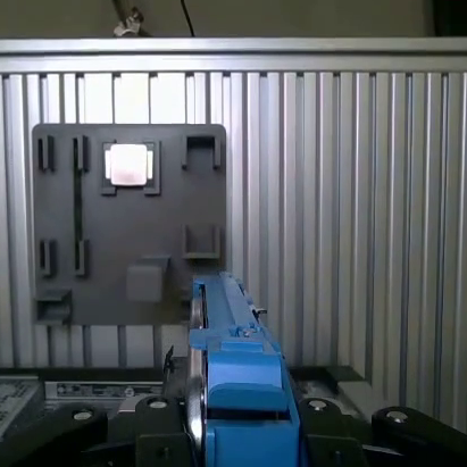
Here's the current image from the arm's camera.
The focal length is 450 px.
<question>After a 90-degree counterclockwise rotation of the image, is the small square chip at 128,165 positioned above or below the disk?
Options: above | below</question>
<answer>below</answer>
<question>If the wrist camera were aimed at the disk, which way should it pan to aim at the small square chip at 128,165, right or left?
Options: left | right</question>
<answer>left</answer>
<question>With +z pointing forward from the camera, does the disk have the greater z coordinate compared with the small square chip at 128,165?
Options: no | yes</question>
<answer>no</answer>
<question>For someone behind the camera facing the same way, is the grey plate at 127,227 on their right-hand side?
Options: no | yes</question>
<answer>no</answer>
